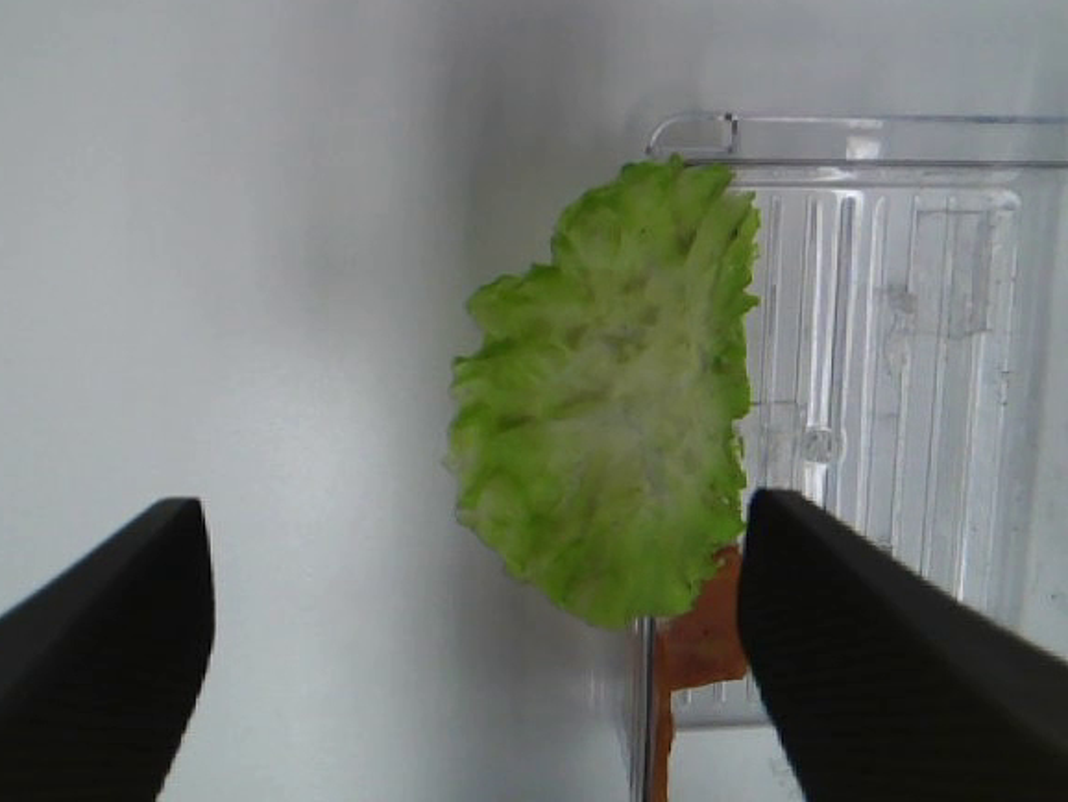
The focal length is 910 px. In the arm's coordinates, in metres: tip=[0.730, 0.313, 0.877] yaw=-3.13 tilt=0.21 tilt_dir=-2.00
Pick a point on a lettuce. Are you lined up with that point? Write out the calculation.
Lettuce: at (601, 396)
Going straight down, the gripper lands at: (418, 336)
Offset right in the image ≈ 0.040 m
Offset up in the image ≈ -0.002 m
Image right, in the arm's axes = (cos(yaw), sin(yaw)) = (cos(-3.13), sin(-3.13)) = (-1.000, -0.012)
Image up, in the arm's axes = (-sin(yaw), cos(yaw)) = (0.012, -1.000)
Move = offset right × image right + offset up × image up = 0.040 × (-1.000, -0.012) + (-0.002) × (0.012, -1.000) = (-0.040, 0.002) m
Goal = tip + move = (0.730, 0.313) + (-0.040, 0.002) = (0.690, 0.315) m
Distance to move = √((-0.040)² + 0.002²) = 0.040 m
Lined up (within 0.02 m)? 0.040 ≥ 0.02, so no
